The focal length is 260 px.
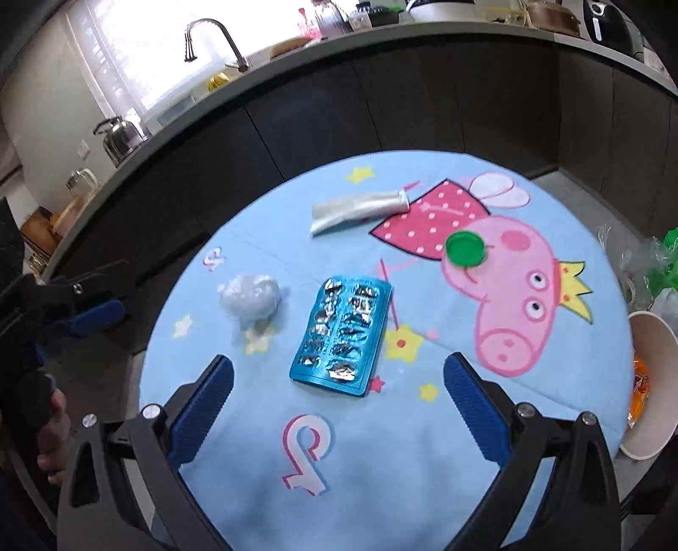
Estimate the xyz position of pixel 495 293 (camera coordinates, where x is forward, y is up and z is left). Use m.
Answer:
(0.178, -0.009, -0.122)

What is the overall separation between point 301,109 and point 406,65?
0.356 metres

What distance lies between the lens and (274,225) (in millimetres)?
349

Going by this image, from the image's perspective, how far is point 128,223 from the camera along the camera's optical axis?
698 millimetres

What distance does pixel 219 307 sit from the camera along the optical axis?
0.935 feet

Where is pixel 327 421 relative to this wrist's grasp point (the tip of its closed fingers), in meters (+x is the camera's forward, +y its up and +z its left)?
(0.037, -0.062, 0.010)

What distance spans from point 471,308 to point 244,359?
20.2 cm

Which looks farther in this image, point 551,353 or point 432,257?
point 432,257

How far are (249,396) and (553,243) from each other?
30.5 cm

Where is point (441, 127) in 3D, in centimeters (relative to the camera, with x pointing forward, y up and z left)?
(74.4, 54.0, -35.5)

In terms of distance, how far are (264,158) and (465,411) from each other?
80.8cm

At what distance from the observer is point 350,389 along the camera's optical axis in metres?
0.169

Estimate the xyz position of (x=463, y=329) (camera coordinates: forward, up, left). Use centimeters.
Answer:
(17.3, -3.4, -9.0)

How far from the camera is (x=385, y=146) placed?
0.768 meters

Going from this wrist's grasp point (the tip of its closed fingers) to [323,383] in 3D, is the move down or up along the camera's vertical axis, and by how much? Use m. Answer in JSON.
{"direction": "down", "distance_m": 0.035}

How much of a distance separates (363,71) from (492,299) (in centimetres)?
74.4

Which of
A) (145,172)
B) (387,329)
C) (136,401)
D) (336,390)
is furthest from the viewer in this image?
(136,401)

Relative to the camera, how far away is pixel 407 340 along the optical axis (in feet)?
0.605

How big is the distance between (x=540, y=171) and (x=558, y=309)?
4.340 ft

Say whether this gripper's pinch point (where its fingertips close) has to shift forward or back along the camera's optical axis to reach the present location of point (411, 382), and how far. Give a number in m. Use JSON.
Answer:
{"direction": "forward", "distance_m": 0.035}

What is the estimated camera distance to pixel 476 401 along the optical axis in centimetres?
7.8

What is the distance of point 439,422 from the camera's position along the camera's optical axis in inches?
5.52

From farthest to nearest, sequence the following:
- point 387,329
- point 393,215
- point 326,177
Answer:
point 326,177 > point 393,215 > point 387,329

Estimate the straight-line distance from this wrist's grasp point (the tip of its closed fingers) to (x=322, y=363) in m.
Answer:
0.060

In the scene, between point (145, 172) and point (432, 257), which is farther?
point (145, 172)

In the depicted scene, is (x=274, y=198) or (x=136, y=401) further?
(x=136, y=401)

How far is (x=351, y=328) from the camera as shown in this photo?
19.4cm
